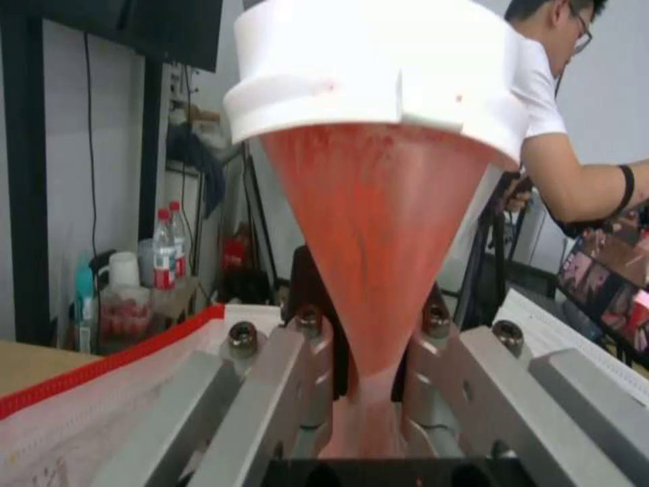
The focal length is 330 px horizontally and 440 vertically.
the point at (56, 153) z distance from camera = 746 millimetres
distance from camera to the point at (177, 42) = 878 millimetres
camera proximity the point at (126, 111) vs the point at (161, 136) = The point at (126, 111)
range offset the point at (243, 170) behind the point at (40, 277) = 1721 millimetres
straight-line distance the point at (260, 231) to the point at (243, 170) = 358 millimetres
